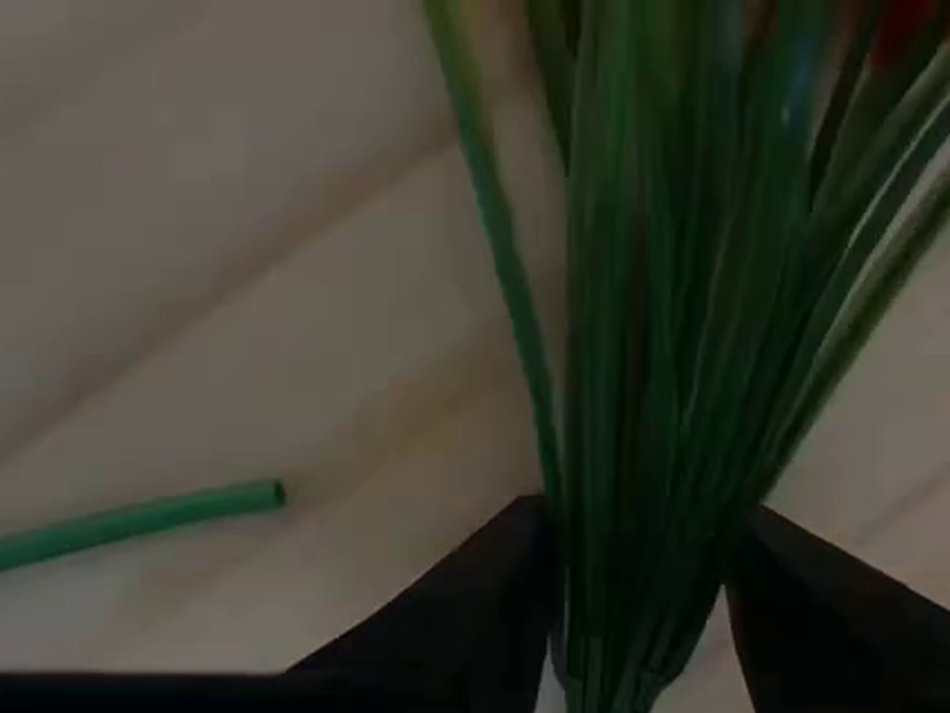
The separate cut green stem @ (67, 543), relative to the gripper: left side or right side?
[A] right
[B] left
B
